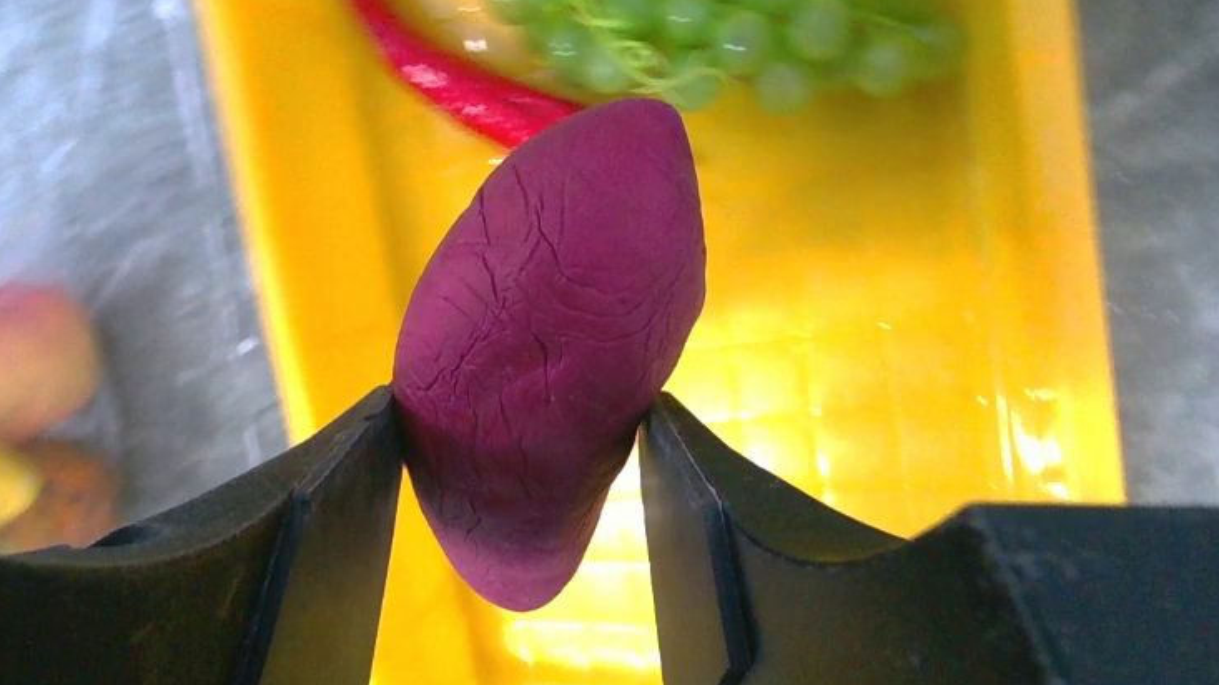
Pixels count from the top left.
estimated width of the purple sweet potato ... 4.5 cm
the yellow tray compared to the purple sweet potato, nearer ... the purple sweet potato
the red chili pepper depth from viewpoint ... 24.5 cm
